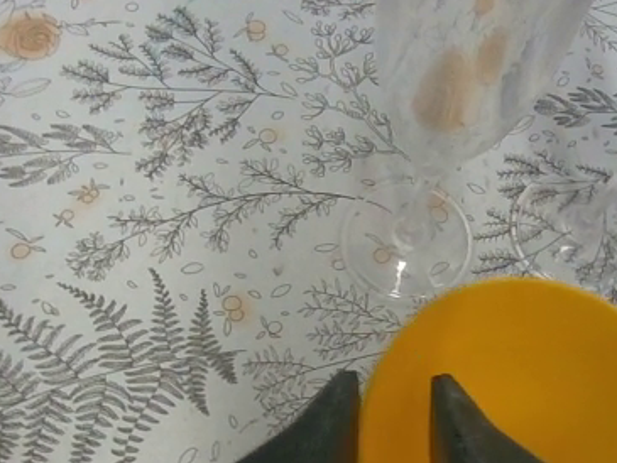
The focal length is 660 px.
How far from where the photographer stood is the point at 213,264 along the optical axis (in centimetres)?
33.9

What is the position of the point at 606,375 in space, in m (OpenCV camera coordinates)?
(0.077, 0.037, 0.160)

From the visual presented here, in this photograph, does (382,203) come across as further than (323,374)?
Yes

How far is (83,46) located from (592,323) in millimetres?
323

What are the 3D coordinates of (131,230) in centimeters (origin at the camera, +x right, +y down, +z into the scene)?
(-8.8, 0.0, 34.7)

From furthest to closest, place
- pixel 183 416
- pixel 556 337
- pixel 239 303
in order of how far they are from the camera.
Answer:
pixel 239 303 → pixel 183 416 → pixel 556 337

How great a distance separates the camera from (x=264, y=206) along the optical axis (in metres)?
0.350

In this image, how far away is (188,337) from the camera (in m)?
0.325

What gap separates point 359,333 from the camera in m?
0.323

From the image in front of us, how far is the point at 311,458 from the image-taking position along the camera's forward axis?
0.304 feet

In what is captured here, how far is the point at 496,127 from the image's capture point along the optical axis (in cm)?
19.9

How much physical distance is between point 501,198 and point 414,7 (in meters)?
0.206

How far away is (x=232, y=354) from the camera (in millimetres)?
321

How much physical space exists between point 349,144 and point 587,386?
225 millimetres

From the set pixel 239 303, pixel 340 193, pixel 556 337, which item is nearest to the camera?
pixel 556 337

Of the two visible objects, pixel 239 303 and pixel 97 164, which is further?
pixel 97 164

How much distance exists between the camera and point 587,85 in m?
0.375

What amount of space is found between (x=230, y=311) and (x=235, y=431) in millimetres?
58

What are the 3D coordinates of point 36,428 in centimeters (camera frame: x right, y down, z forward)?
(-12.4, 9.0, 31.0)

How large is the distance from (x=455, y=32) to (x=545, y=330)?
7.6cm

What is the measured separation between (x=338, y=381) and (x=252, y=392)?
186 mm

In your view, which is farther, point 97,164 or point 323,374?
point 97,164

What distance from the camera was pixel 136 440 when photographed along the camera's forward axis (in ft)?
1.006
